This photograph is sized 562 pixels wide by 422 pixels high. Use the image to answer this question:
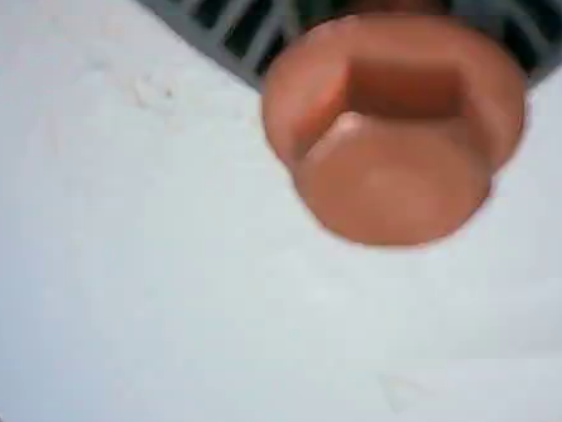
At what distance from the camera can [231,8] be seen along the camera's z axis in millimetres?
78

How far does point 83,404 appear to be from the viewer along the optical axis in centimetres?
24.2

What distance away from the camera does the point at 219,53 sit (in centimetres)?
8.2

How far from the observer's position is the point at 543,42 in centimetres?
7.7

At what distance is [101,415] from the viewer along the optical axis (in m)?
0.242

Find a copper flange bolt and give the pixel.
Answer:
[394,142]

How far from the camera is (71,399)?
0.241m
